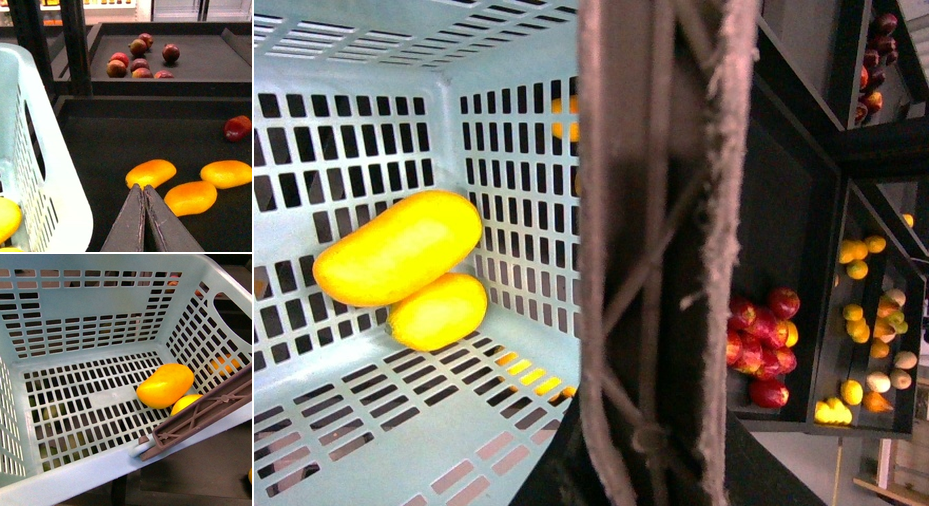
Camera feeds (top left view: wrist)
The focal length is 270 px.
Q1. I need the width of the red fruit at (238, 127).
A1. 6.4 centimetres

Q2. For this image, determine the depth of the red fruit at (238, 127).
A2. 73.8 centimetres

